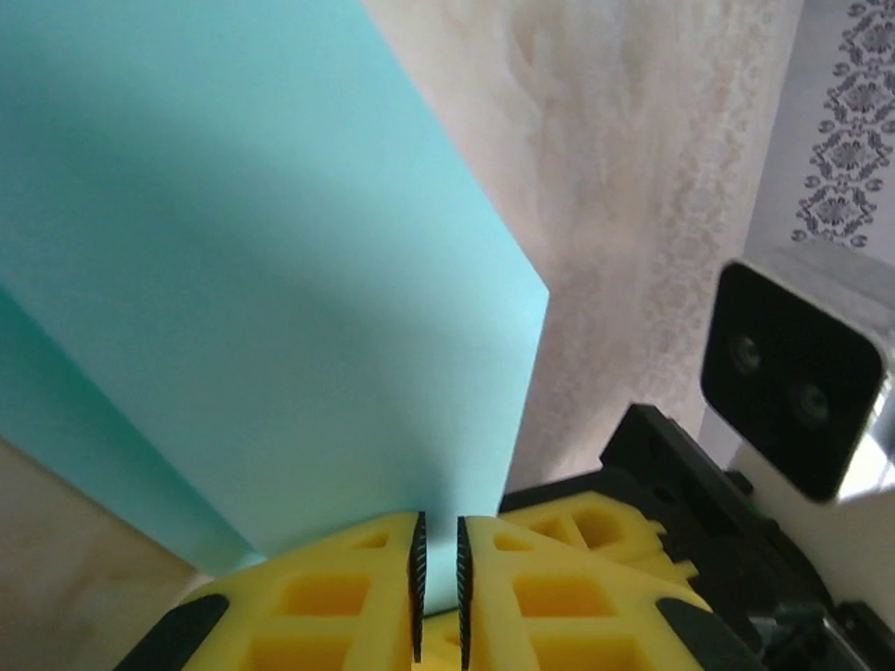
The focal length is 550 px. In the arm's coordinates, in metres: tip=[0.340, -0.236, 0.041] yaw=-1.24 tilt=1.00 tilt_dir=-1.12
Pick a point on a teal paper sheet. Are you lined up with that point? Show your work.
Teal paper sheet: at (256, 243)
Spot straight below the gripper: (431, 535)
Offset right in the picture ≈ -0.024 m
Offset up in the picture ≈ 0.054 m
Picture right, in the arm's axes = (cos(yaw), sin(yaw)) = (cos(-1.24), sin(-1.24)) = (0.325, -0.946)
Picture up, in the arm's axes = (-sin(yaw), cos(yaw)) = (0.946, 0.325)
Move = offset right × picture right + offset up × picture up = -0.024 × (0.325, -0.946) + 0.054 × (0.946, 0.325) = (0.043, 0.040) m
Goal = tip + move = (0.340, -0.236) + (0.043, 0.040) = (0.383, -0.196) m
Distance to move = √(0.043² + 0.040²) = 0.059 m
Lined up (within 0.02 m)? 0.059 ≥ 0.02, so no
